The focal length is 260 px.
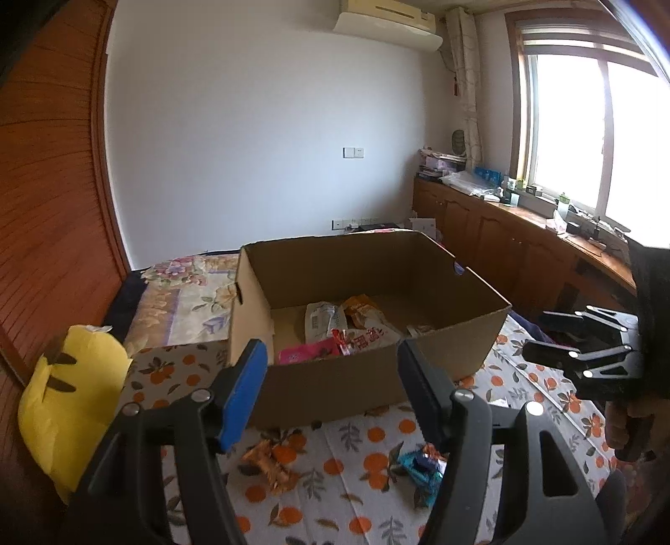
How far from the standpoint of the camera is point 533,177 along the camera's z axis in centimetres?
138.9

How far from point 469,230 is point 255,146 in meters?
1.618

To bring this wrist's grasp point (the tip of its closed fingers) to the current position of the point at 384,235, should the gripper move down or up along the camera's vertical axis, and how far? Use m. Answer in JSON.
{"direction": "up", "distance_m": 0.104}

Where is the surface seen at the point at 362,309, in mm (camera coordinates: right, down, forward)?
(47, 51, 411)

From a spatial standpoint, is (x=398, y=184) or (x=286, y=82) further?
(x=398, y=184)

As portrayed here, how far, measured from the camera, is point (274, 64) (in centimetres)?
131.5

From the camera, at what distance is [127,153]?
49.80 inches

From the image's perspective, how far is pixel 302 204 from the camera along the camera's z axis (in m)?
1.943

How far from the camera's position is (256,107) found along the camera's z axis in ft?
4.787

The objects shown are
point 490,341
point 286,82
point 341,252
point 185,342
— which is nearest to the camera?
point 490,341

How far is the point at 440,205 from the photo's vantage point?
184.0 cm

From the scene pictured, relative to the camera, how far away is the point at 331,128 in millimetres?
1695

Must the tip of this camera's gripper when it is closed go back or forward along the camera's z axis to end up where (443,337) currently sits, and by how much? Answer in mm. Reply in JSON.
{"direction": "forward", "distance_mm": 93}

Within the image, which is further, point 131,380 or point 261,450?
point 131,380

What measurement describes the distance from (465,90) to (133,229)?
9.350 ft

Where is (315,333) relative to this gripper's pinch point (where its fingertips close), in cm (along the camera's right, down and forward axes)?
(-2.5, 4.6, 23.3)

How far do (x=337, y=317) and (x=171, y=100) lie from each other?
1905mm

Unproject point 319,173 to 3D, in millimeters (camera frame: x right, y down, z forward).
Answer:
(-106, -791, 1853)

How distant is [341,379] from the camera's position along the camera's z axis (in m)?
0.213

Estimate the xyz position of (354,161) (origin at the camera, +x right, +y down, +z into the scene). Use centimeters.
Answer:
(17.1, -91.1, 187.8)

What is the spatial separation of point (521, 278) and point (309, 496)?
5.077 ft

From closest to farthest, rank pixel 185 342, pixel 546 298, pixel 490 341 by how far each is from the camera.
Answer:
pixel 490 341, pixel 185 342, pixel 546 298

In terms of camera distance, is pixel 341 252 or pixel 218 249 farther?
pixel 218 249

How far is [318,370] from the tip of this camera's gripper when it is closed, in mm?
79

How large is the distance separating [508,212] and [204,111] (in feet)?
6.808

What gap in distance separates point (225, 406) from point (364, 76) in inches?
85.38

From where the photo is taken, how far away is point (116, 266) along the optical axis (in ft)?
2.522
